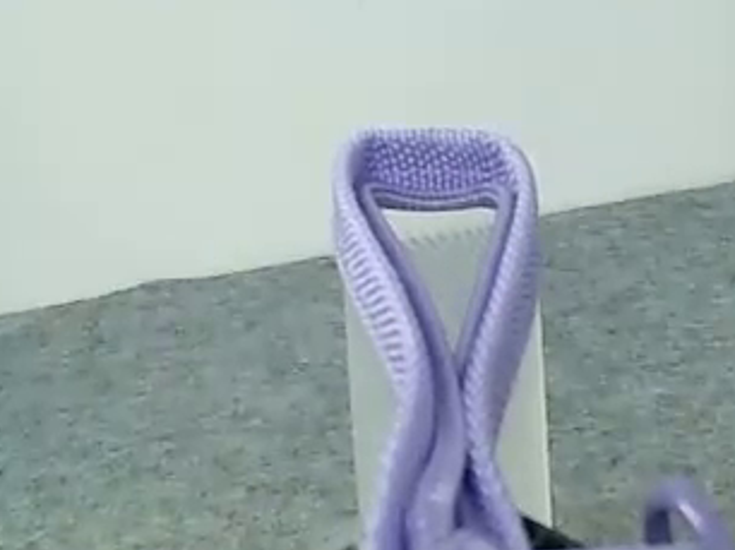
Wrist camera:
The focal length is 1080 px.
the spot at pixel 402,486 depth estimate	11.1 centimetres
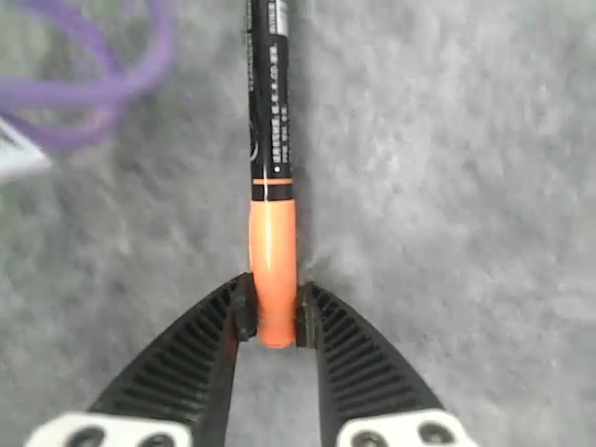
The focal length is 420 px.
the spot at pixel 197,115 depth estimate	11.9 centimetres
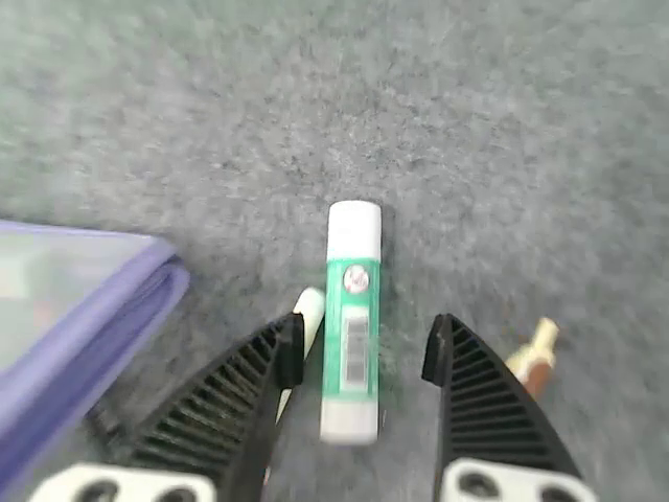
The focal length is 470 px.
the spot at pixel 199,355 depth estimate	18.2 centimetres
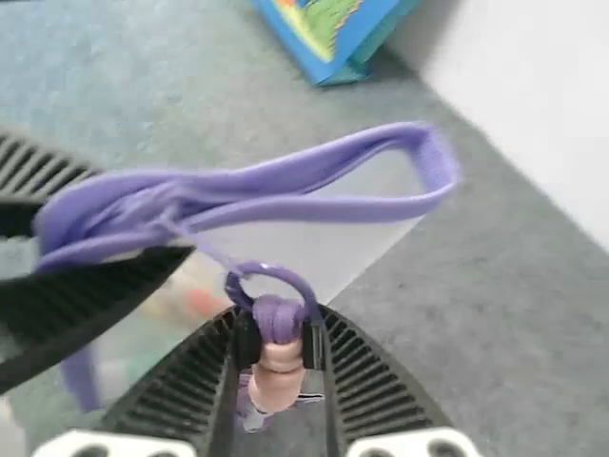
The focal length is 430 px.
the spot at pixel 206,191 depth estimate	10.8 centimetres
